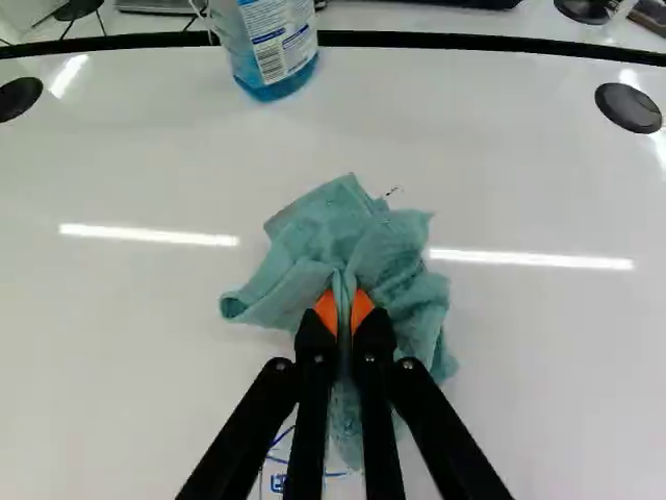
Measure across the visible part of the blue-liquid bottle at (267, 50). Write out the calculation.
Physical size ≈ 10.2 cm
Edges: (228, 50), (316, 50)
Size in pixels = 316 - 228 = 88 px
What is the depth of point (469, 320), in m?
0.214
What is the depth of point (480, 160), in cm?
27.3
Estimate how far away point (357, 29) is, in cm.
34.9
